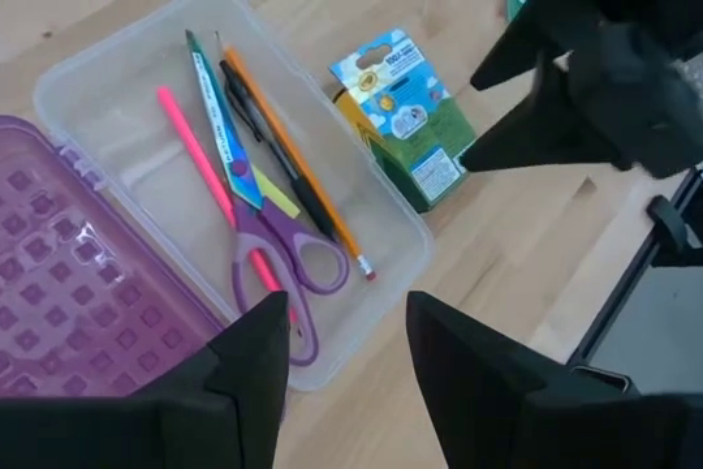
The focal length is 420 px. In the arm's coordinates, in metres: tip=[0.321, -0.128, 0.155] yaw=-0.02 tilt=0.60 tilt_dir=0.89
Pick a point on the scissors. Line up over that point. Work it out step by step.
Scissors: at (272, 233)
Where the gripper would land: (227, 297)
Error right in the image ≈ 0.023 m
Error up in the image ≈ 0.037 m
Image right, in the arm's axes = (cos(yaw), sin(yaw)) = (cos(-0.02), sin(-0.02)) = (1.000, -0.020)
Image up, in the arm's axes = (-sin(yaw), cos(yaw)) = (0.020, 1.000)
Move = error right · image right + error up · image up = 0.023 · (1.000, -0.020) + 0.037 · (0.020, 1.000) = (0.024, 0.037) m
Goal = tip + move = (0.321, -0.128) + (0.024, 0.037) = (0.345, -0.091) m
Length of the move = √(0.024² + 0.037²) = 0.044 m
Lined up already (within 0.02 m)? 0.044 ≥ 0.02, so no
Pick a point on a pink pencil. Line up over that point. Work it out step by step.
Pink pencil: at (168, 102)
Where the gripper would land: (227, 297)
Error right in the image ≈ -0.038 m
Error up in the image ≈ 0.115 m
Image right, in the arm's axes = (cos(yaw), sin(yaw)) = (cos(-0.02), sin(-0.02)) = (1.000, -0.020)
Image up, in the arm's axes = (-sin(yaw), cos(yaw)) = (0.020, 1.000)
Move = error right · image right + error up · image up = -0.038 · (1.000, -0.020) + 0.115 · (0.020, 1.000) = (-0.036, 0.116) m
Goal = tip + move = (0.321, -0.128) + (-0.036, 0.116) = (0.285, -0.012) m
Length of the move = √((-0.036)² + 0.116²) = 0.121 m
Lined up already (within 0.02 m)? 0.121 ≥ 0.02, so no
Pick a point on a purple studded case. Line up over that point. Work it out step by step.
Purple studded case: at (43, 310)
Where the gripper would land: (227, 297)
Error right in the image ≈ -0.096 m
Error up in the image ≈ -0.007 m
Image right, in the arm's axes = (cos(yaw), sin(yaw)) = (cos(-0.02), sin(-0.02)) = (1.000, -0.020)
Image up, in the arm's axes = (-sin(yaw), cos(yaw)) = (0.020, 1.000)
Move = error right · image right + error up · image up = -0.096 · (1.000, -0.020) + (-0.007) · (0.020, 1.000) = (-0.096, -0.005) m
Goal = tip + move = (0.321, -0.128) + (-0.096, -0.005) = (0.225, -0.133) m
Length of the move = √((-0.096)² + (-0.005)²) = 0.096 m
Lined up already (within 0.02 m)? 0.096 ≥ 0.02, so no
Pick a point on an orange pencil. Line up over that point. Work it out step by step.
Orange pencil: at (232, 56)
Where the gripper would land: (227, 297)
Error right in the image ≈ -0.001 m
Error up in the image ≈ 0.153 m
Image right, in the arm's axes = (cos(yaw), sin(yaw)) = (cos(-0.02), sin(-0.02)) = (1.000, -0.020)
Image up, in the arm's axes = (-sin(yaw), cos(yaw)) = (0.020, 1.000)
Move = error right · image right + error up · image up = -0.001 · (1.000, -0.020) + 0.153 · (0.020, 1.000) = (0.002, 0.153) m
Goal = tip + move = (0.321, -0.128) + (0.002, 0.153) = (0.323, 0.025) m
Length of the move = √(0.002² + 0.153²) = 0.153 m
Lined up already (within 0.02 m)? 0.153 ≥ 0.02, so no
